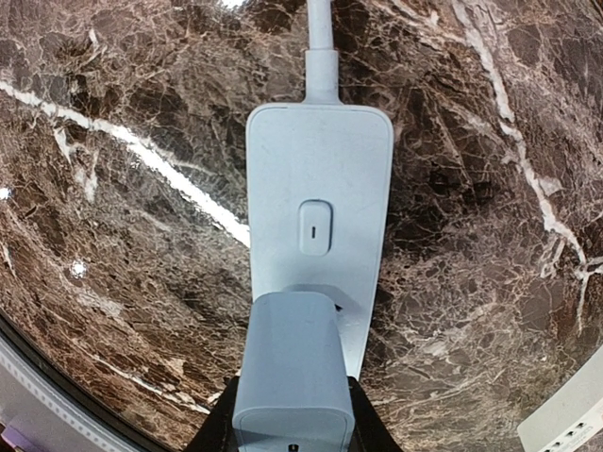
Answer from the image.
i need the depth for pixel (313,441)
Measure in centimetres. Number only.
6.4
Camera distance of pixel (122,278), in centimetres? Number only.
15.7
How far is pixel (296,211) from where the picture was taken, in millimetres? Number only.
100
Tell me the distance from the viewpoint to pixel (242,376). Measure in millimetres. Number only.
70
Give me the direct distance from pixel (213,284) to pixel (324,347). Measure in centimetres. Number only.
8.7
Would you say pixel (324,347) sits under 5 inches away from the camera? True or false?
true
